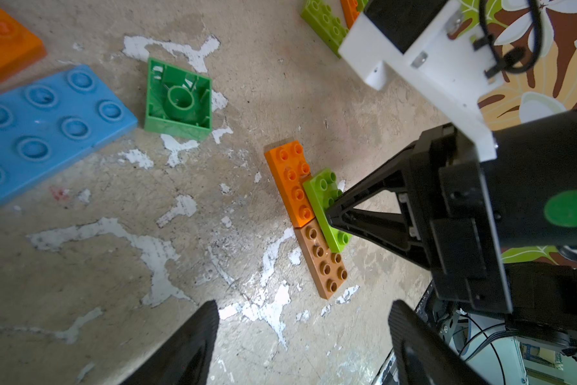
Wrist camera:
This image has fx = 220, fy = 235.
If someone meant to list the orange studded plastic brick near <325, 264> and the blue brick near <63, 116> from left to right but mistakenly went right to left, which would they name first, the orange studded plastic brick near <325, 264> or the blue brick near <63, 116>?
The orange studded plastic brick.
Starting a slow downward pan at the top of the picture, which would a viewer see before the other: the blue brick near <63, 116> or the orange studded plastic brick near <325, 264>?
The blue brick.
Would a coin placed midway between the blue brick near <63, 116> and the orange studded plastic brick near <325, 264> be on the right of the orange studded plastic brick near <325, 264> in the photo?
No.
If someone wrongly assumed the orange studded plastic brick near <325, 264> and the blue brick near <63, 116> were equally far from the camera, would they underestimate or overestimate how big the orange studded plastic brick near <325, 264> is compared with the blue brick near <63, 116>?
Underestimate.
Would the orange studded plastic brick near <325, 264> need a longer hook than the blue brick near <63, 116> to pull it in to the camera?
Yes.
